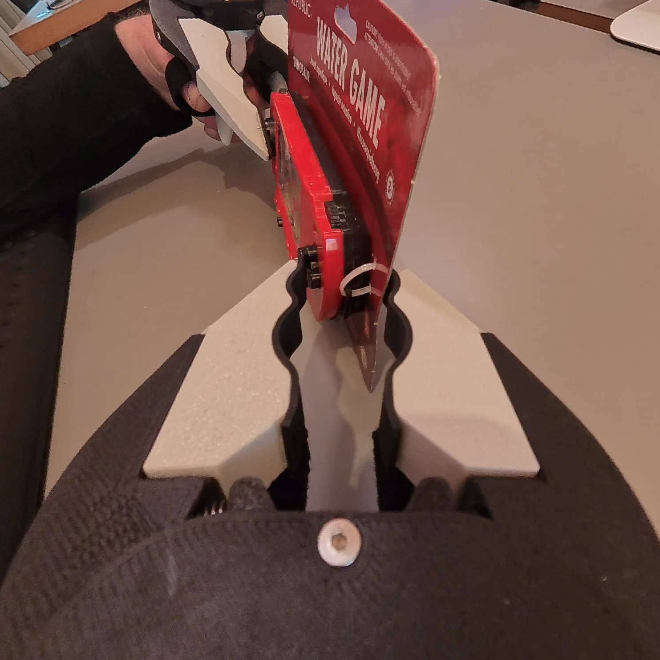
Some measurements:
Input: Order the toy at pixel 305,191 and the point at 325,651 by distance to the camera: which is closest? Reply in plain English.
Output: The point at 325,651 is nearer the lens.
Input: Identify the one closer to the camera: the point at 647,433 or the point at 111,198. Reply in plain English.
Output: The point at 647,433 is in front.
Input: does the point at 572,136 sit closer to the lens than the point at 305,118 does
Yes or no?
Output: no
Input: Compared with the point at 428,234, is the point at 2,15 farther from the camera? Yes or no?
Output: yes
